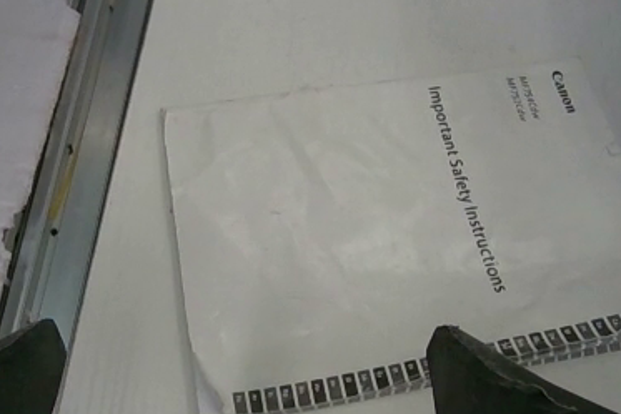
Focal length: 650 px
does the gripper need to shift left to line up with the white booklet located at (355, 218)
Answer in JSON.
=> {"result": false}
In gripper-forward terms, how far away is the white booklet located at (355, 218) from the tips (cm)? Answer in JSON.
=> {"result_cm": 16.5}
